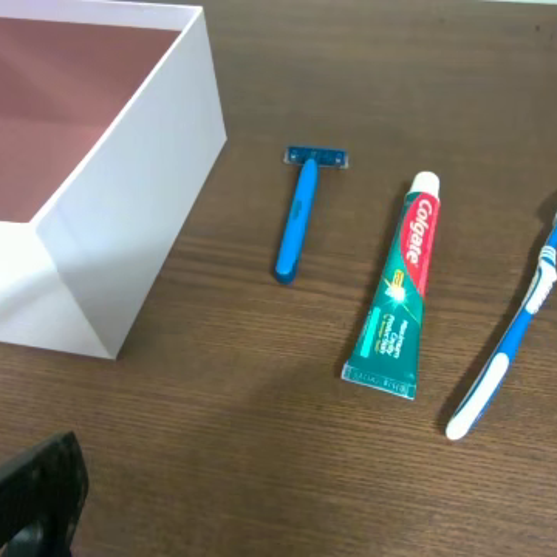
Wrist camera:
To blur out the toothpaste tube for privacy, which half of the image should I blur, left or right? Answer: right
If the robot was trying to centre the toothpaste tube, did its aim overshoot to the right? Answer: no
